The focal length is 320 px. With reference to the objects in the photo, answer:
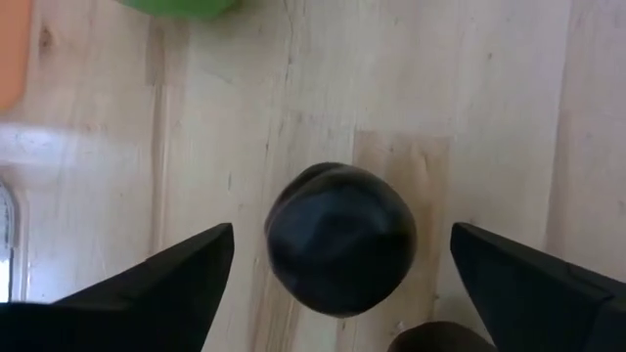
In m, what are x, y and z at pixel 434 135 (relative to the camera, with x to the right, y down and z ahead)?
(0.054, -0.020, 0.143)

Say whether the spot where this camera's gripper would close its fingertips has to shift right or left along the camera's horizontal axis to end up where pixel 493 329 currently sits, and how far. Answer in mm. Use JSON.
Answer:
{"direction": "right", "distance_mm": 39}

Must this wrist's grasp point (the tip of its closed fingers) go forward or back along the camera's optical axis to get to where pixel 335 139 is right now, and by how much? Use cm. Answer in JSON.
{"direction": "forward", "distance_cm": 4.0}

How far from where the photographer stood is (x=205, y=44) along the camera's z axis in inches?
6.20

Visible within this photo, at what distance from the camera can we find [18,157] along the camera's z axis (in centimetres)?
17.4

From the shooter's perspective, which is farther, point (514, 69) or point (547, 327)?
point (514, 69)

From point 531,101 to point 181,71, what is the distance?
0.541ft

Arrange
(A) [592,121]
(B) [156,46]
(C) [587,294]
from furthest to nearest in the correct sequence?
(B) [156,46]
(A) [592,121]
(C) [587,294]

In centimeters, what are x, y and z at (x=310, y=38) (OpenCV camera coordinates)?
(-0.2, -6.7, 15.0)

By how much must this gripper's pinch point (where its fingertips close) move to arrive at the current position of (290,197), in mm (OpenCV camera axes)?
(-19, -13, 3)

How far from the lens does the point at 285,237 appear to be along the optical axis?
10.4 cm

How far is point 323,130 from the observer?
150 mm

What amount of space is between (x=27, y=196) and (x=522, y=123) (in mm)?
254

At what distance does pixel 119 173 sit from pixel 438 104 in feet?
0.54

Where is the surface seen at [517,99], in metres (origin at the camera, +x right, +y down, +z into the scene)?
(0.089, -0.035, 0.138)

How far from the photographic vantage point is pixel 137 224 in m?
0.16

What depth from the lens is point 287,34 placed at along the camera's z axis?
0.498ft

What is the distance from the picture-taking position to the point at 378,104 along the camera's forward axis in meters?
0.15

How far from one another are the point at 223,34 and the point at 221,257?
11.4 cm

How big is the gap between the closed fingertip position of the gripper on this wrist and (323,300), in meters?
0.02

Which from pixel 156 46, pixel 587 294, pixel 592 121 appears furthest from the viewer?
pixel 156 46

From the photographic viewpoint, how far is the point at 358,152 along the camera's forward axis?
14.8 centimetres

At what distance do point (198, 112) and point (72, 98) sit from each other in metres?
0.07

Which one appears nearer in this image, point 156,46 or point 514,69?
point 514,69

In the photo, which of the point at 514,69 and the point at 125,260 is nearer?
the point at 514,69

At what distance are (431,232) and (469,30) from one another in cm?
9.2

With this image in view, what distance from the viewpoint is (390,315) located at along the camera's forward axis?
147 mm
